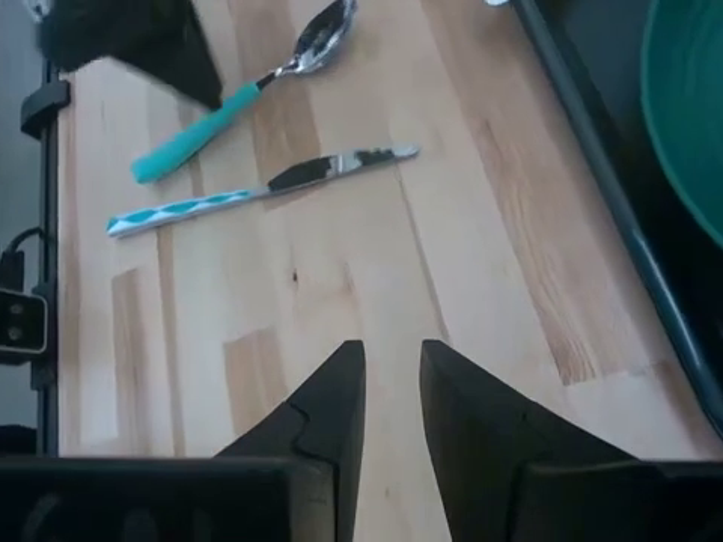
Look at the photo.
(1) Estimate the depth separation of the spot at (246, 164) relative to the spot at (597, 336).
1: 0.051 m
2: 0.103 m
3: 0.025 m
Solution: 2
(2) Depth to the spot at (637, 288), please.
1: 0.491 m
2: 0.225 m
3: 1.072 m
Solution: 2
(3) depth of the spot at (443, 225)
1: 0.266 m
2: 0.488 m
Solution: 1
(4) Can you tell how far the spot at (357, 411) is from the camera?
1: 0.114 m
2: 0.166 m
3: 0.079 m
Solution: 3
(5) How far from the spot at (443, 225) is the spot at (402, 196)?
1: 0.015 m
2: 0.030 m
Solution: 2
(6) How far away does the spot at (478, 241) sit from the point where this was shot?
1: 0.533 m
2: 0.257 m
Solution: 2
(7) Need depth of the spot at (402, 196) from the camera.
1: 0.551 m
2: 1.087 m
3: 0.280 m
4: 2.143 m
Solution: 3
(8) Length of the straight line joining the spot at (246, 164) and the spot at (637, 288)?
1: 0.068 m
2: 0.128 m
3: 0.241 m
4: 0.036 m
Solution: 3
